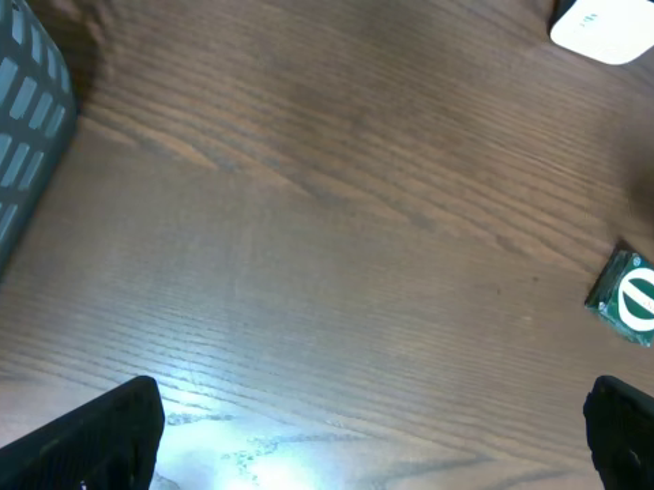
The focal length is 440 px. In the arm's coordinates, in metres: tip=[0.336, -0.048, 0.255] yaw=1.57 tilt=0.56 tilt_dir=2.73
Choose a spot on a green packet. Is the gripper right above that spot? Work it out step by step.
Green packet: at (626, 300)
Going straight down, the gripper lands at: (287, 305)
Gap right in the picture ~ 0.295 m
Gap up in the picture ~ 0.004 m
Picture right, in the arm's axes = (cos(yaw), sin(yaw)) = (cos(1.57), sin(1.57)) = (0.001, 1.000)
Picture up, in the arm's axes = (-sin(yaw), cos(yaw)) = (-1.000, 0.001)
Move = gap right * picture right + gap up * picture up = 0.295 * (0.001, 1.000) + 0.004 * (-1.000, 0.001) = (-0.004, 0.295) m
New position = tip + move = (0.336, -0.048) + (-0.004, 0.295) = (0.332, 0.247) m
Distance to move = sqrt((-0.004)**2 + 0.295**2) = 0.295 m
Lined up (within 0.02 m)? 0.295 >= 0.02, so no
